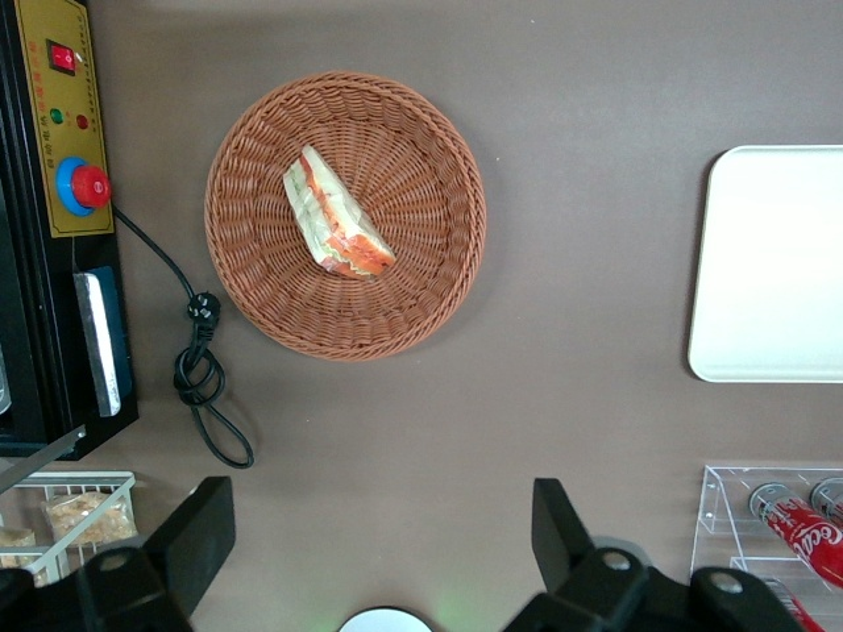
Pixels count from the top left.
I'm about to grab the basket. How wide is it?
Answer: Probably around 291 millimeters.
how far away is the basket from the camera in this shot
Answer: Estimated at 571 millimeters.
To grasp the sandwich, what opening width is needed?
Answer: Probably around 61 millimeters.
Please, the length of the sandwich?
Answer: around 146 millimeters
